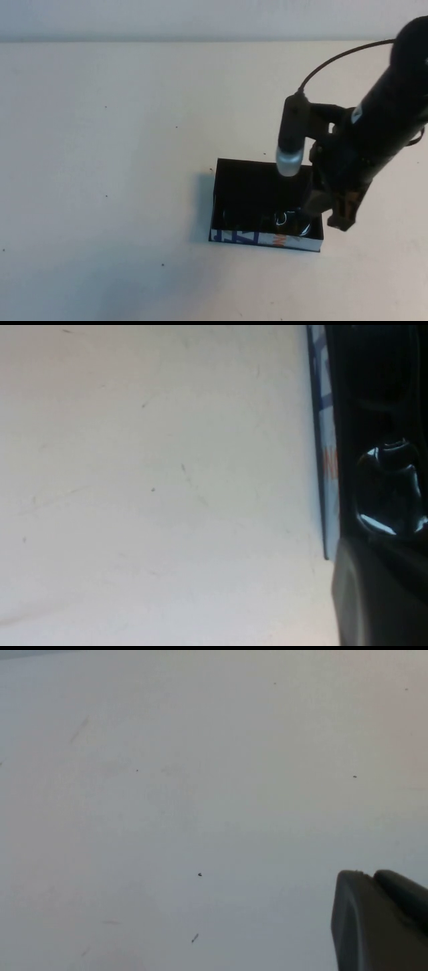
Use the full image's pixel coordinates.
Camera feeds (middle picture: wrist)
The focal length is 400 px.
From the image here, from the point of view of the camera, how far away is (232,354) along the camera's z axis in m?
0.249

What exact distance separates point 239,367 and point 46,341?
121mm

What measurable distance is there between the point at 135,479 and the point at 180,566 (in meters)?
0.063

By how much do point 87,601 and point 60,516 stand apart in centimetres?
5.8

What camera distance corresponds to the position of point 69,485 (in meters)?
0.260

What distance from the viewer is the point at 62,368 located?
0.834 ft

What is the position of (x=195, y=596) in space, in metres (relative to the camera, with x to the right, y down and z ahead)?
(-0.011, 0.065, 0.260)

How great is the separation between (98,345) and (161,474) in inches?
3.47

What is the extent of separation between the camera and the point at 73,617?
267 mm

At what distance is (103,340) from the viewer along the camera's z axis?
0.251m

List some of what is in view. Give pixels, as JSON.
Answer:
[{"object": "lens", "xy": [392, 506]}]

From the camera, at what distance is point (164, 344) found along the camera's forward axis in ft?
0.819

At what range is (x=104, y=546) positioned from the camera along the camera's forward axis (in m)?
0.262

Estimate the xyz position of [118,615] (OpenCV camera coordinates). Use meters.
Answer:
(-0.061, 0.079, 0.265)

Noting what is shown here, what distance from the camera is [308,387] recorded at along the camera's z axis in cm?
24.7
